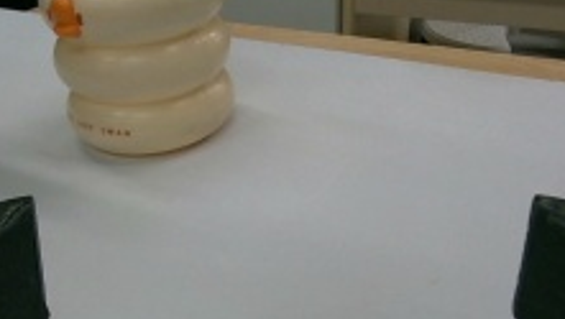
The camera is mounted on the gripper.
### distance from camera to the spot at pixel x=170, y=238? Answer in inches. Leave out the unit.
9.9

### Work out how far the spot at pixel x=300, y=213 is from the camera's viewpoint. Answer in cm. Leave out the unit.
26.6

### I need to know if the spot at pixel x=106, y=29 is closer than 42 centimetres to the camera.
Yes

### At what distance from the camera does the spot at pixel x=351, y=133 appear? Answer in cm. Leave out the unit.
33.3

